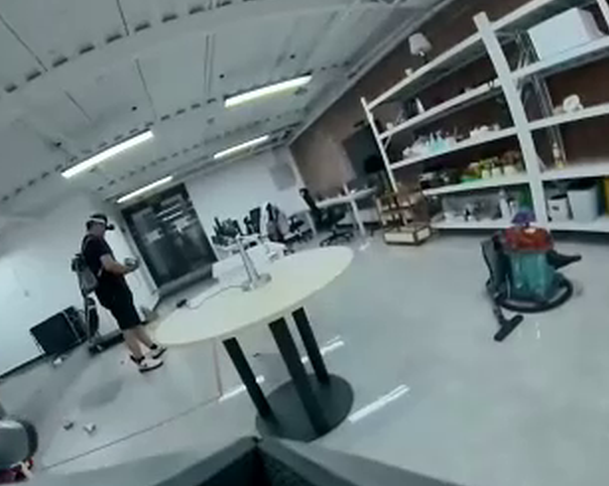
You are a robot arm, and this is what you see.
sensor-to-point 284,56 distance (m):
3.9
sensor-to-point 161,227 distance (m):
5.5
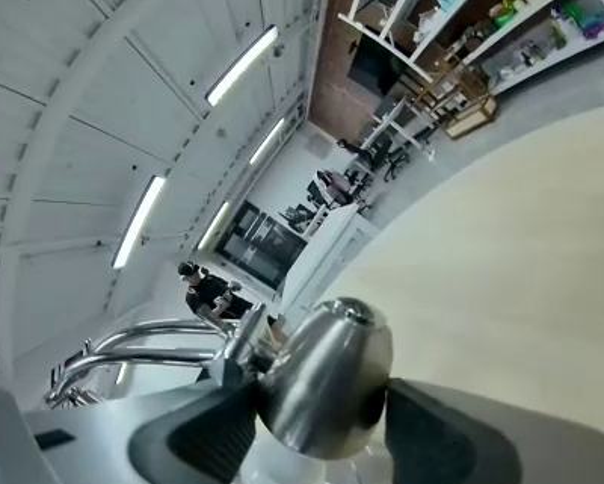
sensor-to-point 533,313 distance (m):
0.1
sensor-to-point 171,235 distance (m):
4.3
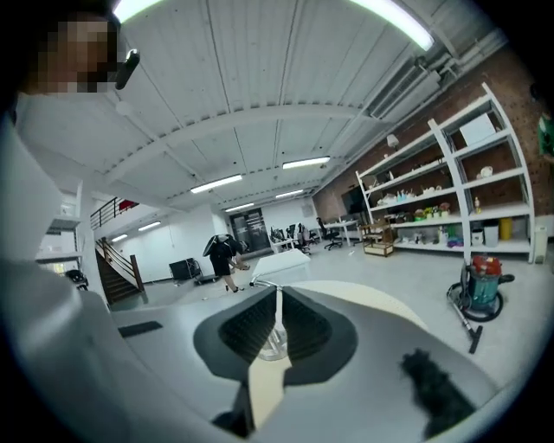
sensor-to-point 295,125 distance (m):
2.1
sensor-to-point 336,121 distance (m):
2.2
